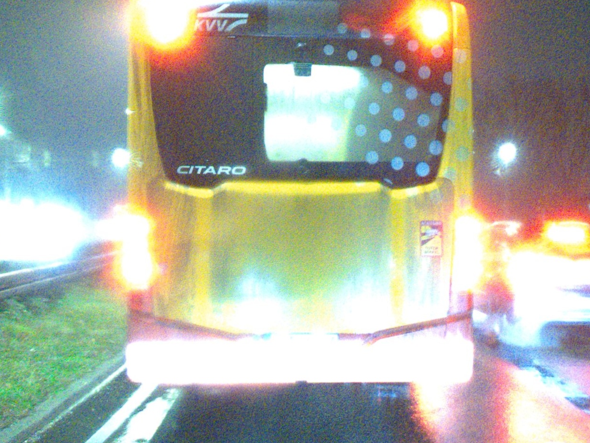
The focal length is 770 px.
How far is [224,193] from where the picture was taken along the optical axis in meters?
5.36

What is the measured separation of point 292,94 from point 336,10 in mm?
656

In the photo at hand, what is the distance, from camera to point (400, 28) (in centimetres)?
538

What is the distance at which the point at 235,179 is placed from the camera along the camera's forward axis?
5452 mm

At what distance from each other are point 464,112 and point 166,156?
6.93 feet

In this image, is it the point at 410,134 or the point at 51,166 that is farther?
the point at 51,166

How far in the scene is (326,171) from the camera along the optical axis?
5.34 meters

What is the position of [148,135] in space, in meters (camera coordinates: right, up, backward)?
(-1.01, 0.57, -5.38)

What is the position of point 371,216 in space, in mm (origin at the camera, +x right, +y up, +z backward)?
(532, 38, -5337)

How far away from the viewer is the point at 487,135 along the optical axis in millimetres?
5436

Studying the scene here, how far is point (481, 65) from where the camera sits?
544 cm

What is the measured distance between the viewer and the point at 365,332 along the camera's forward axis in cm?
535

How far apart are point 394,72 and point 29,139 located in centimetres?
6676

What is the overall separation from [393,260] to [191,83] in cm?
184

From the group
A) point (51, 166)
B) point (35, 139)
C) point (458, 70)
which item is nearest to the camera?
point (458, 70)

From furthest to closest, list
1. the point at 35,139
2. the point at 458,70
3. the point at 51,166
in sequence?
the point at 35,139
the point at 51,166
the point at 458,70

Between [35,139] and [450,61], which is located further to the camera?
[35,139]

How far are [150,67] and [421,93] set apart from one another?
190 cm

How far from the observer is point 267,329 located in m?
5.36

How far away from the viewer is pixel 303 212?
5367 mm

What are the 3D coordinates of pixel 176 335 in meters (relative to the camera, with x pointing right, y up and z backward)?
(-0.82, -0.75, -5.37)

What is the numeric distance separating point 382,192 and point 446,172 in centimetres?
47

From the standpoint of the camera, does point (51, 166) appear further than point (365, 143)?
Yes
